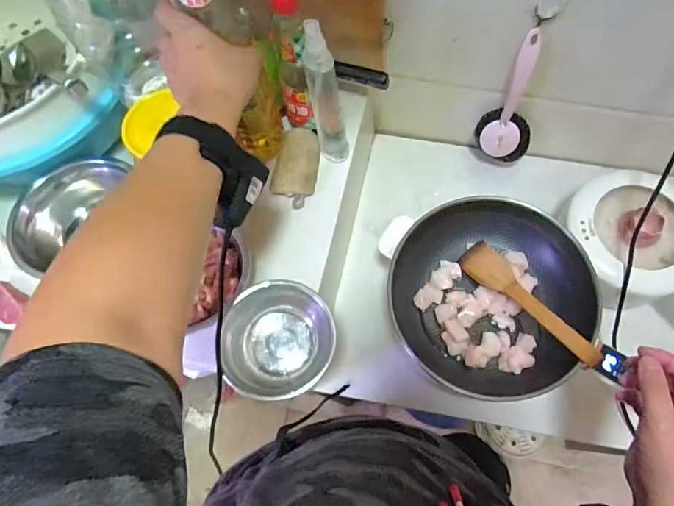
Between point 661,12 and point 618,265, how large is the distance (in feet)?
1.038

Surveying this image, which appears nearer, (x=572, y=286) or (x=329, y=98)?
(x=329, y=98)

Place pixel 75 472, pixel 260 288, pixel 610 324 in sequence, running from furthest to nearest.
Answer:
pixel 610 324 > pixel 260 288 > pixel 75 472

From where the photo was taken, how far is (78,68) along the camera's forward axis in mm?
555

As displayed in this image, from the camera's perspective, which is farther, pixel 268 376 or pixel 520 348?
pixel 520 348

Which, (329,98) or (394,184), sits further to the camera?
(394,184)

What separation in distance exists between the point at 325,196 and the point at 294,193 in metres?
0.042

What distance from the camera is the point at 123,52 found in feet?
1.854

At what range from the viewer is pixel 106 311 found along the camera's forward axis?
25.5 cm

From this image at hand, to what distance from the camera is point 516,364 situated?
56.9 cm

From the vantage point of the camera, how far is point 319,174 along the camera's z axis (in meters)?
0.616

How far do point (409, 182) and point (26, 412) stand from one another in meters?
0.640

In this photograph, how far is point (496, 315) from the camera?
60.9 cm

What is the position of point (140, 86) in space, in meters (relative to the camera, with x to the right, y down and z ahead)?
(-0.245, -0.211, 0.585)

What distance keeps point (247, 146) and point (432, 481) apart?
18.87 inches

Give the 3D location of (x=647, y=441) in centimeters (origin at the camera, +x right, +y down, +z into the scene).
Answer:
(27.1, 16.5, 34.7)

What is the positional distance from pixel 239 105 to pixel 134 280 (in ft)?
0.644

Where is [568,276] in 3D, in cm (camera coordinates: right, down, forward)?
(32.7, 3.2, 57.5)

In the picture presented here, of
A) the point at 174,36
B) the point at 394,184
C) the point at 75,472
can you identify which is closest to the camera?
the point at 75,472

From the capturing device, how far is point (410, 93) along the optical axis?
739 millimetres

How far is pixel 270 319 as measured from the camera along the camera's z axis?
53.3 cm

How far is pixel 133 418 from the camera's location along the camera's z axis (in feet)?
0.713

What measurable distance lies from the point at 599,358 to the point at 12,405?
56.2 centimetres
